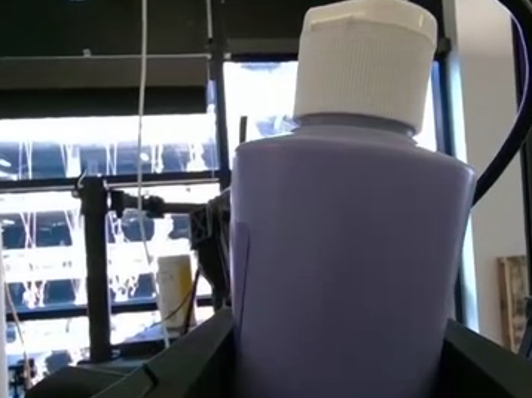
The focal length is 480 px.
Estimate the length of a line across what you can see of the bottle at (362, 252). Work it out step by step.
True size ≈ 4.0 cm
Edges: (232, 250), (459, 255)
Size in pixels = √((459 - 232)² + (255 - 250)²) = 227 px
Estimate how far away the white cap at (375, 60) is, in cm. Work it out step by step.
True size ≈ 2.3 cm
Edges: (298, 51), (430, 67)
Size in pixels = √((430 - 298)² + (67 - 51)²) = 133 px
Depth = focal length × true size / size in pixels = 480 × 2.3 / 133 = 8.3 cm
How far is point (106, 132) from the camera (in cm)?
303.6
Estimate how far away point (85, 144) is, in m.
3.02
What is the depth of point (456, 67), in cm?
309.2
